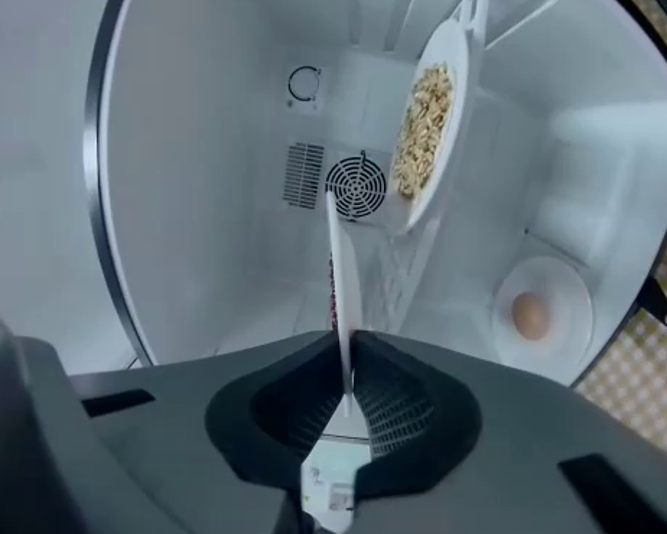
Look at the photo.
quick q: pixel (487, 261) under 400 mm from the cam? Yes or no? Yes
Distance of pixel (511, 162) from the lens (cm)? Approximately 22.3 cm
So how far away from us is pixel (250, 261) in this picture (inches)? Approximately 12.2 in
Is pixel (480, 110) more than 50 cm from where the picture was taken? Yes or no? No
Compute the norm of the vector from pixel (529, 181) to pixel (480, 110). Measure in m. Approximately 0.128 m
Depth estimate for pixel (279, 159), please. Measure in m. Approximately 0.267 m
